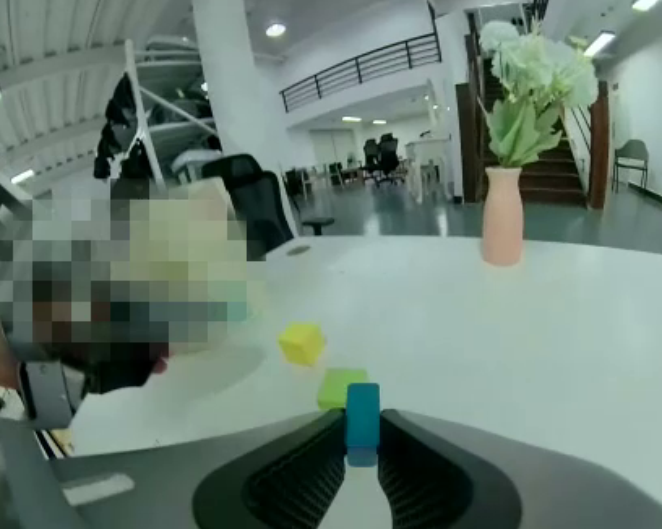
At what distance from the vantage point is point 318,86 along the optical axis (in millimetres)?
5916

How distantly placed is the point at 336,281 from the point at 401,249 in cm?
14.1

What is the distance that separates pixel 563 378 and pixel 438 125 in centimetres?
332.6

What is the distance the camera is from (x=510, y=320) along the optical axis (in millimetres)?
195

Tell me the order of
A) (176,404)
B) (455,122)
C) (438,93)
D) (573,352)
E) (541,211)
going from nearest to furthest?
(573,352)
(176,404)
(541,211)
(455,122)
(438,93)

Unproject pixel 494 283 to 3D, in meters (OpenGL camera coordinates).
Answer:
(0.197, -0.019, -0.257)

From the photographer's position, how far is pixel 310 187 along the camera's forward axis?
5675mm

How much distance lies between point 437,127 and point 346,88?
13.509 feet

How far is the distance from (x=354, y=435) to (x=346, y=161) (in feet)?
20.73

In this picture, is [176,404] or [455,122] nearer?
[176,404]

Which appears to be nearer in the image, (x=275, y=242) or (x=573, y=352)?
(x=573, y=352)

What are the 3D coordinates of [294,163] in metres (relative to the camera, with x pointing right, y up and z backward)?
(-0.988, 2.663, -6.347)

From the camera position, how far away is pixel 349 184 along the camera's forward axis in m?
5.62

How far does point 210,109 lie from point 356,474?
1.94m

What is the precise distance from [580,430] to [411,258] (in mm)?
314

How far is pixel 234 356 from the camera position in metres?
0.26

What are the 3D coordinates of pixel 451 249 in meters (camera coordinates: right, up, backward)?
(0.198, 0.029, -0.376)

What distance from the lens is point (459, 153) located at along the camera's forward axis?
2.25 meters

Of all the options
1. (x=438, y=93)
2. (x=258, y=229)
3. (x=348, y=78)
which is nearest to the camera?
(x=258, y=229)

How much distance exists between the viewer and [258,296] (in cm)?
35.2

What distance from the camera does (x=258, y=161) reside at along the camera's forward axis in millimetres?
1489

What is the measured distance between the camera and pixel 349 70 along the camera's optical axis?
538.6cm
